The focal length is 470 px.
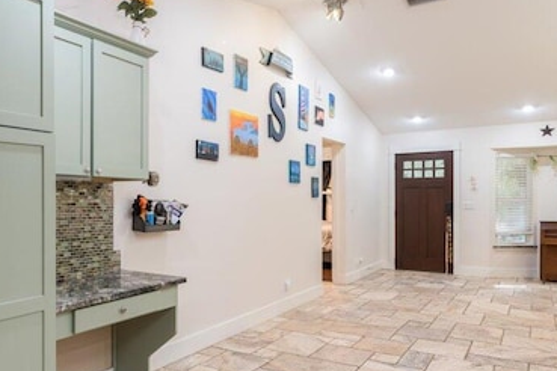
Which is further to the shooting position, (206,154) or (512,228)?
(512,228)

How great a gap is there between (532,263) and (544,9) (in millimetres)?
4564

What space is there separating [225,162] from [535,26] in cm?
341

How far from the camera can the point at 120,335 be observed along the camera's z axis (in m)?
2.92

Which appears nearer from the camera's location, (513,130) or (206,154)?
(206,154)

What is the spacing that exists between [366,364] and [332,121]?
362 centimetres

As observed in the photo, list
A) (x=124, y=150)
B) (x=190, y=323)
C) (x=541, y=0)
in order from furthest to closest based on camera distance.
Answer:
(x=541, y=0)
(x=190, y=323)
(x=124, y=150)

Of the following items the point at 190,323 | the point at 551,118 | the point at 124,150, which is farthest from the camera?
the point at 551,118

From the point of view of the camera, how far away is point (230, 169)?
4188mm

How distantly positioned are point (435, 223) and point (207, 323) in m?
5.59

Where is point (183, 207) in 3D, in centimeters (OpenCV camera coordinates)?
(-72, 17, 348)

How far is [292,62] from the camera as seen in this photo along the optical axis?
528 cm

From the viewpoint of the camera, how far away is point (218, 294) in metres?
4.03

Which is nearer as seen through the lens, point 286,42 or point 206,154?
point 206,154

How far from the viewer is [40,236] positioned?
1804mm

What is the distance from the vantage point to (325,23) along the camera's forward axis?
519cm

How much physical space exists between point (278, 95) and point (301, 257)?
1855 mm

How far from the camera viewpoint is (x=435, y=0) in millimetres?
4699

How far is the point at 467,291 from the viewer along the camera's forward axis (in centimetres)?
679

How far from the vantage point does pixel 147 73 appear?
292 centimetres

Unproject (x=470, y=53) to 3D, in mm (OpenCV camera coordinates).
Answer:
(2094, -1464, 5715)

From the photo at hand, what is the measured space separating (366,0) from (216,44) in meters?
1.54

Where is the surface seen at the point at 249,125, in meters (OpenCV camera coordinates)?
(-0.29, -0.55, 4.47)
